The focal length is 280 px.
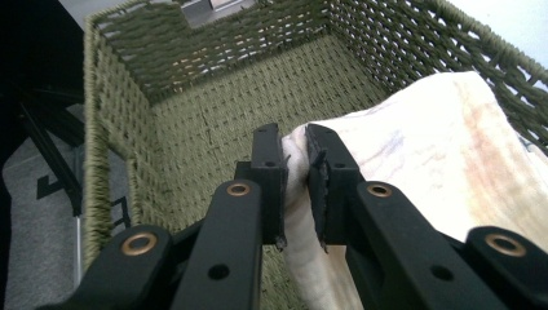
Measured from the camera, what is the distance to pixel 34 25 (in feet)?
2.76

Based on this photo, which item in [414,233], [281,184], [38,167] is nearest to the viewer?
[414,233]

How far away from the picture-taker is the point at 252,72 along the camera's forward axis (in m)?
0.34

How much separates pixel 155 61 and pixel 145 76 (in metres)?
0.02

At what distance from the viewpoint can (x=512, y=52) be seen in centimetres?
15.5

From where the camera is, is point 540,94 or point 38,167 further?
point 38,167

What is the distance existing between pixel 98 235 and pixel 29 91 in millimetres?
1113

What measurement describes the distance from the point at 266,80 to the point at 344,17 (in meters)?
0.11

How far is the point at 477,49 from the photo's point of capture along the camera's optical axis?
17.3 centimetres

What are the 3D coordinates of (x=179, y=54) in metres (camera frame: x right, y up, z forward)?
(-0.108, 0.115, 0.321)

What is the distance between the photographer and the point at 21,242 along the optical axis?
975mm

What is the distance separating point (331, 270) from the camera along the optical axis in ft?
0.33

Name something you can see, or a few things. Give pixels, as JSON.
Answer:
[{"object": "fabric", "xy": [453, 168]}]

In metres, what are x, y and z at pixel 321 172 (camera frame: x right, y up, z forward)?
(0.016, -0.006, 0.090)

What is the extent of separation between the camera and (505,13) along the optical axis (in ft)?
1.10

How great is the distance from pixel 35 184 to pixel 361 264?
4.596 ft

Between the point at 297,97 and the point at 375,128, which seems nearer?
the point at 375,128

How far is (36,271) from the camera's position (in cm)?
91.2
